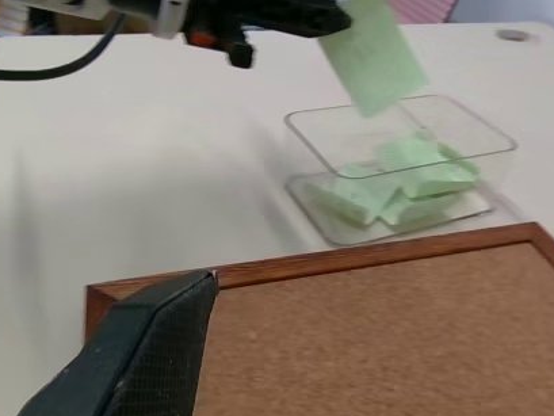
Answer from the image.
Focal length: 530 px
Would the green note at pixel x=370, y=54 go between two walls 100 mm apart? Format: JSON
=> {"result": true}
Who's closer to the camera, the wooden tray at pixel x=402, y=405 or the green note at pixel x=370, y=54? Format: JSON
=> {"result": "wooden tray"}
